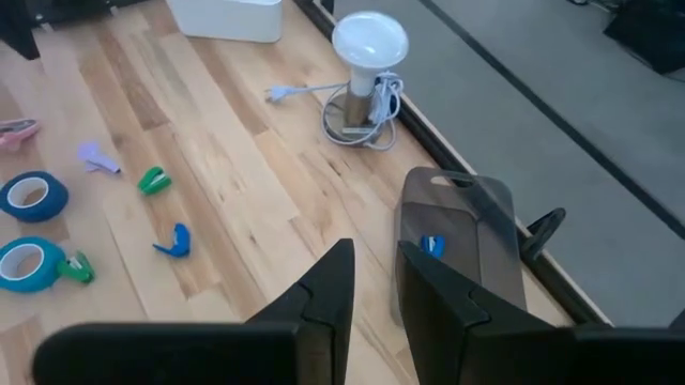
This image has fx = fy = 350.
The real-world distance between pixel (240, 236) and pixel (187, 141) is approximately eighteen centimetres.
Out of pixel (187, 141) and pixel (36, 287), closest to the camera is pixel (36, 287).
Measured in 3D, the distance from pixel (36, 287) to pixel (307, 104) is forty-three centimetres.
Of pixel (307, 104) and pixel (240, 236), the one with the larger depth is pixel (307, 104).
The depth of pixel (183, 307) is forty-one centimetres.
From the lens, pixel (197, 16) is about fifty-eight centimetres away.
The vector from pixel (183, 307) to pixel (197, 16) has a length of forty-seven centimetres.
